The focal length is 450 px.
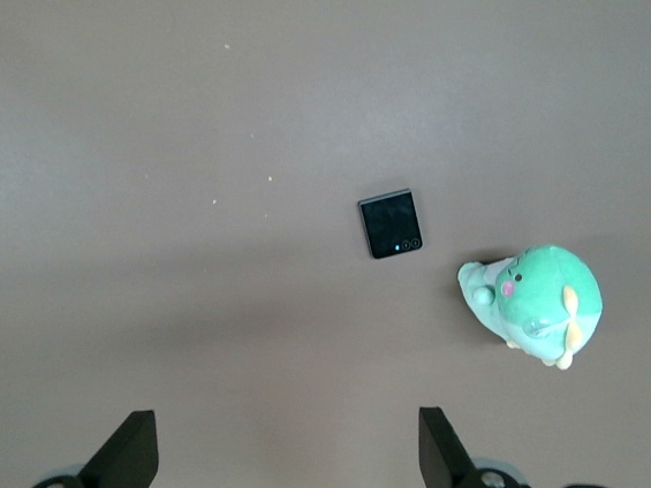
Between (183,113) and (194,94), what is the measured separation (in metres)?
0.028

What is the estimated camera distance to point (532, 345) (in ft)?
1.579

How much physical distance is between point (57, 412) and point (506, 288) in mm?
662

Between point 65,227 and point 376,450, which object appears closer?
point 65,227

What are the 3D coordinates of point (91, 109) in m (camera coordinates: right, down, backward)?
(-0.314, -0.180, -0.593)

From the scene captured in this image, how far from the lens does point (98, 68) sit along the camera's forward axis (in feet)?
1.919

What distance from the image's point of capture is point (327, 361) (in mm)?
647

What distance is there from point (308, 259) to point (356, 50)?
0.934ft

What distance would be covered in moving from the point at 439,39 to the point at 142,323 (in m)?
0.564

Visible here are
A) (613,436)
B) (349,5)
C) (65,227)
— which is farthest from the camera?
(613,436)

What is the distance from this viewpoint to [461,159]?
0.606m

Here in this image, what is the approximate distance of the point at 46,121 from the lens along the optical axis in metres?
0.594

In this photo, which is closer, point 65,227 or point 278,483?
point 65,227

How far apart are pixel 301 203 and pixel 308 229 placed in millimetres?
38

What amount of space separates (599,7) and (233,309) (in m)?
0.626

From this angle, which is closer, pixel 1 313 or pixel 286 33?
pixel 286 33

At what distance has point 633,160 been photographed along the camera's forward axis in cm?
60.5

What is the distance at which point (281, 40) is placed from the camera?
0.582 m

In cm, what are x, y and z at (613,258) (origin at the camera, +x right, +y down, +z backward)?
(40.2, 2.1, -62.5)

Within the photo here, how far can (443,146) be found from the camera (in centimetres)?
60.3

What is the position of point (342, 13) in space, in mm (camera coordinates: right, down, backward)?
(22, -296, -578)

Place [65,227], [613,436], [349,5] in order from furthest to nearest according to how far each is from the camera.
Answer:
[613,436]
[65,227]
[349,5]

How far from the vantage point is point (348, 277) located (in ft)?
2.064
